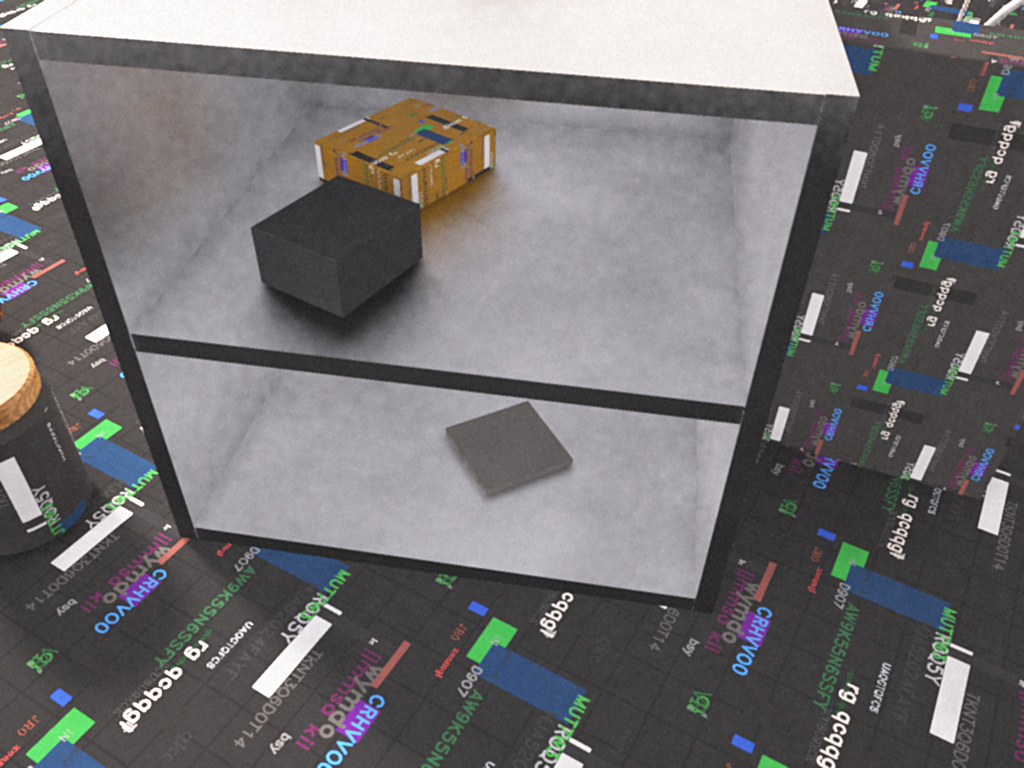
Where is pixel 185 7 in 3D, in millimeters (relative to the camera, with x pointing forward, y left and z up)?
(365, 134, 154)

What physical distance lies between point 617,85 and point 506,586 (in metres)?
0.305

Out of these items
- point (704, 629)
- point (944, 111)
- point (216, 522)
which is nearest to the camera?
point (944, 111)

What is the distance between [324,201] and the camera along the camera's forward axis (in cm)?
47.0

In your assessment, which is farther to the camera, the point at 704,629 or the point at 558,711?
the point at 704,629

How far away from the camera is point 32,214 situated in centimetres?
82.6

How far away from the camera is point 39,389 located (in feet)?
1.648

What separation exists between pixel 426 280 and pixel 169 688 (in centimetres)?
25.4

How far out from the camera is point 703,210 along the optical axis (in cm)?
54.0

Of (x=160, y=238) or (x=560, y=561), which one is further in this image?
(x=560, y=561)

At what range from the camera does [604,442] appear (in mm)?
597

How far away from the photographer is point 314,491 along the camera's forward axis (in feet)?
1.834

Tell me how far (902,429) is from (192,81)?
18.47 inches

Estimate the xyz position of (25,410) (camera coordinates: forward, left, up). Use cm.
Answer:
(48.9, 26.7, -1.5)

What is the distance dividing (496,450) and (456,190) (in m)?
0.168

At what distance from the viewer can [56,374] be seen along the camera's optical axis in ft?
2.153

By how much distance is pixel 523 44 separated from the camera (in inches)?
13.41
